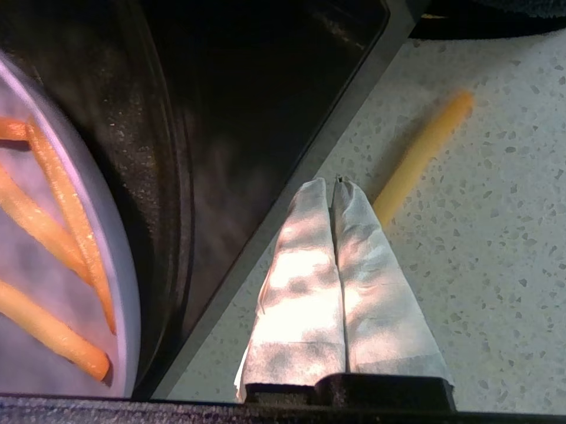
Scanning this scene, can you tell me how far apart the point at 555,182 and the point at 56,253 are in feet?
0.64

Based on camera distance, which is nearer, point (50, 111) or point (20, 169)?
point (50, 111)

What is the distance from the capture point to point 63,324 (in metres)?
0.16

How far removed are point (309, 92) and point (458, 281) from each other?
10.9 centimetres

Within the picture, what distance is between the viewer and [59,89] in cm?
14.4

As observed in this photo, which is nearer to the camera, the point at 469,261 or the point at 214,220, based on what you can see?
the point at 214,220

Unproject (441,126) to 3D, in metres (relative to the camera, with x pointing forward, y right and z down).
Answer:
(0.155, 0.065, -0.035)

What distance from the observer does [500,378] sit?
0.548ft

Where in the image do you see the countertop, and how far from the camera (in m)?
(559, 247), 0.148 m

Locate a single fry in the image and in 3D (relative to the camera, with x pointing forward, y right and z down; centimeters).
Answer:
[423, 155], at (15.9, 5.9, -2.4)

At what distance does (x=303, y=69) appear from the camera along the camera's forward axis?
0.372 feet

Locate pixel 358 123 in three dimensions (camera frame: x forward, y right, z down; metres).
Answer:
(0.169, 0.033, -0.040)

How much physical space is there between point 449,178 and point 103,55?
0.466 ft

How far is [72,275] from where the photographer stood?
0.15 m

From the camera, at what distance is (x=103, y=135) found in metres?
0.14

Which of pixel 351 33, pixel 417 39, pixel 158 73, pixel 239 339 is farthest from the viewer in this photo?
pixel 239 339

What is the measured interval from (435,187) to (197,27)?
11.2 cm

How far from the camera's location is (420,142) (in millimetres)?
159

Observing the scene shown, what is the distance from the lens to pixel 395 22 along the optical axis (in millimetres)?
108
